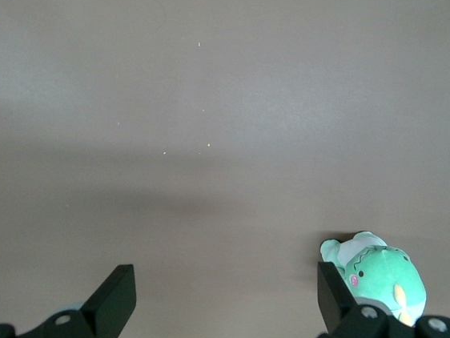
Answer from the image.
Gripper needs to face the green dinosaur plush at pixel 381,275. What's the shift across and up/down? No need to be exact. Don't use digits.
Right by nineteen centimetres, down by thirteen centimetres.

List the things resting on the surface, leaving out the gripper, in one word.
Plush

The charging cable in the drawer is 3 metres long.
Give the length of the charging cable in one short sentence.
The charging cable is 3 metres long.

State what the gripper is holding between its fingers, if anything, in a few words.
Nothing, it's open

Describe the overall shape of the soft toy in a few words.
Rounded and chubby

